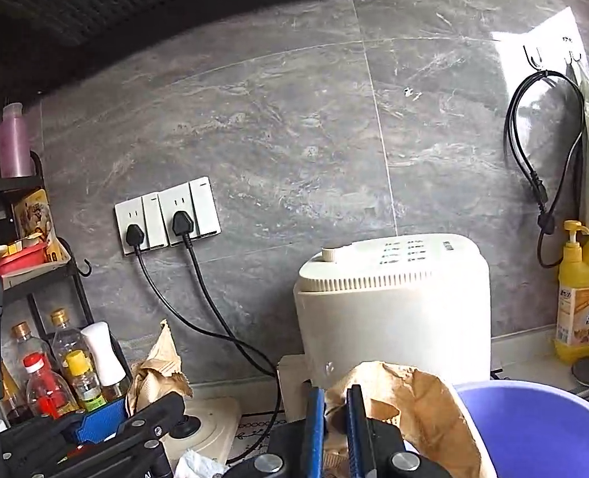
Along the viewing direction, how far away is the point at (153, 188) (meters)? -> Approximately 0.528 m.
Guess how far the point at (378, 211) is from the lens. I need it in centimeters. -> Approximately 50.3 cm.
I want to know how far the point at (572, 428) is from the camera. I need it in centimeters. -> I'd estimate 16.8 cm.
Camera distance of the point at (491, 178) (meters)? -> Depth: 0.475 m.
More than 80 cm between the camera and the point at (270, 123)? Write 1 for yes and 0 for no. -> 0
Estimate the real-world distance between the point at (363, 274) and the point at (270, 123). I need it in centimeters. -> It comes to 30.2 cm.
